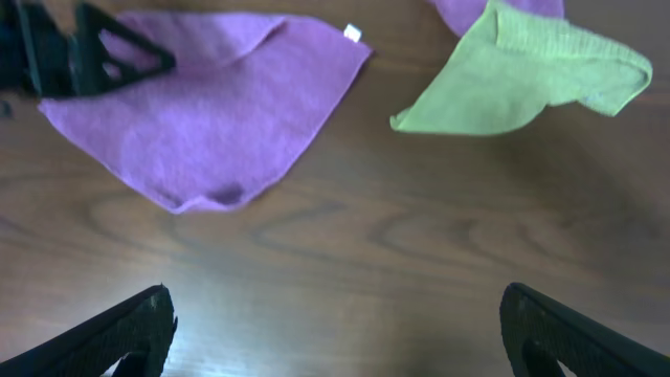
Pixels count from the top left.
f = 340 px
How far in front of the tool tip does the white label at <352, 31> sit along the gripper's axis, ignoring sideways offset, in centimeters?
42.0 centimeters forward.
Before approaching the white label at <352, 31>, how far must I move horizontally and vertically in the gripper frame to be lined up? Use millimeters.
It's 24 millimeters to the right and 72 millimeters up.
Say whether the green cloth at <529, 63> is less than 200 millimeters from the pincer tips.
No
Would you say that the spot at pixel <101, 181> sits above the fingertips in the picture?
Yes.
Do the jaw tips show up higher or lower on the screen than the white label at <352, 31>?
In the photo, the jaw tips appear lower than the white label at <352, 31>.
